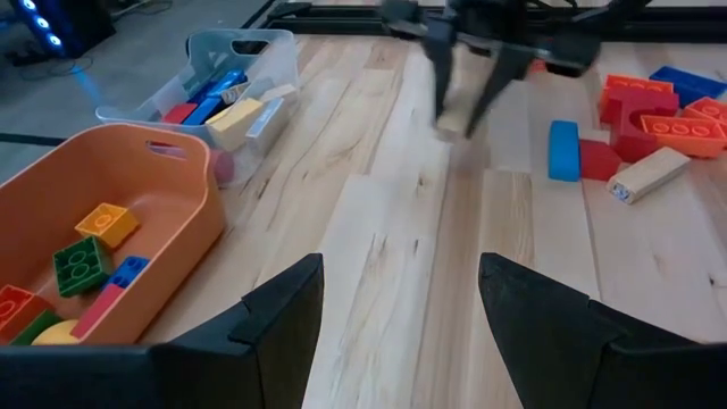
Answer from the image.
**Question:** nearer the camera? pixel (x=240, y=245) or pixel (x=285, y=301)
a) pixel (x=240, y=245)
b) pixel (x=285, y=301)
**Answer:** b) pixel (x=285, y=301)

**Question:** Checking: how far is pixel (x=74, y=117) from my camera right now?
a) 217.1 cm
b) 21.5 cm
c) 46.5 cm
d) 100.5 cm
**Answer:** a) 217.1 cm

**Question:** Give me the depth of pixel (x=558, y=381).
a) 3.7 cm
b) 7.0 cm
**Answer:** b) 7.0 cm

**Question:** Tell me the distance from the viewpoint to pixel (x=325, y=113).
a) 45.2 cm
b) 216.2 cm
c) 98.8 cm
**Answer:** a) 45.2 cm

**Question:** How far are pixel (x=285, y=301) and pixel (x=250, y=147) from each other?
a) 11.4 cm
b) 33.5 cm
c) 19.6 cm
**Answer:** b) 33.5 cm

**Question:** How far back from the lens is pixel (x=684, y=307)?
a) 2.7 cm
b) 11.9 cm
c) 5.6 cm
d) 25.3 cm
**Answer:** d) 25.3 cm

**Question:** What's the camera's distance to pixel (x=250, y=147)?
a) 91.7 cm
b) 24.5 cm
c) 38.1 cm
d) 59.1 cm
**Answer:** c) 38.1 cm

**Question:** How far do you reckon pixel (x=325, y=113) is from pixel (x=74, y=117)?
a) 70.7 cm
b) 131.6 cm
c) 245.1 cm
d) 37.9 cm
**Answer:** c) 245.1 cm

